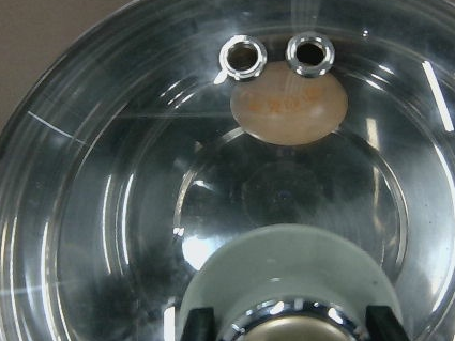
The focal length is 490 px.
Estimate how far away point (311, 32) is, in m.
0.208
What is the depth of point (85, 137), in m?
0.205
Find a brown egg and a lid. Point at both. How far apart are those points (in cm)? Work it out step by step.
Brown egg: at (288, 109), depth ≈ 24.6 cm
Lid: at (438, 155), depth ≈ 25.6 cm
Difference in the image plane ≈ 8.1 cm
Depth difference = 25.6 − 24.6 = 1.0 cm
Straight-line distance = √(difference in the image plane² + depth difference²) = √(8.1² + 1.0²) = 8.2 cm
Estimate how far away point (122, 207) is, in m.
0.253
